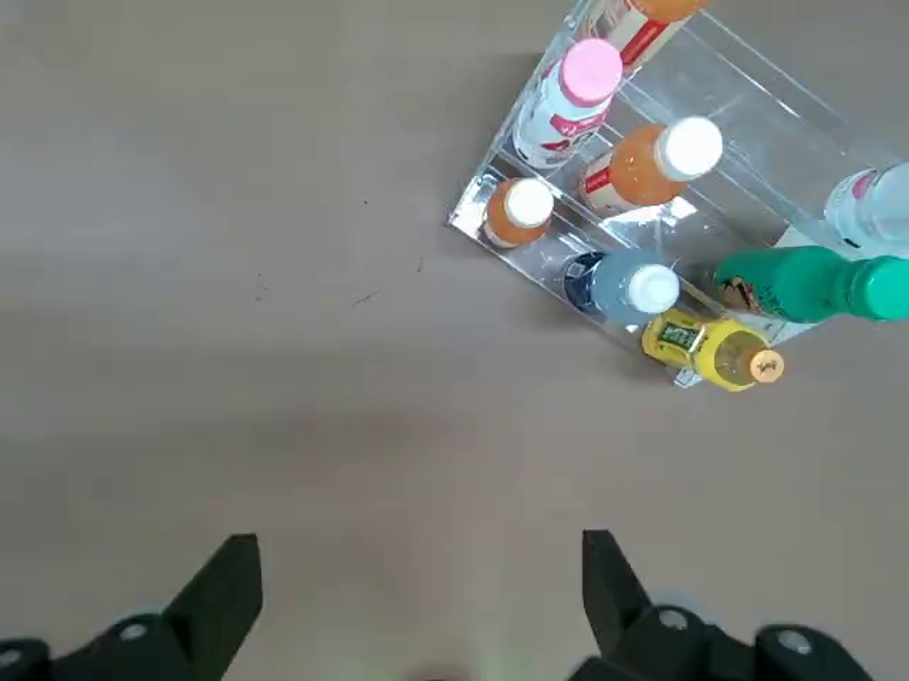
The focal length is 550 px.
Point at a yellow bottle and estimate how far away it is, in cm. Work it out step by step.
Position in the image: (725, 351)
Opposite edges: (703, 376), (727, 320)
Span in pixels = sqrt((727 - 703)^2 + (376 - 320)^2) = 61 px
True span ≈ 5.7 cm
Distance from the camera = focal length * true span / span in pixels = 550 * 5.7 / 61 = 51.4 cm
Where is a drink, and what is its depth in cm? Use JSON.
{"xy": [648, 169], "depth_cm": 39.1}
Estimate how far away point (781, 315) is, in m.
0.47
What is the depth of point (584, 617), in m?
0.72
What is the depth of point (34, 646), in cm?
9.4
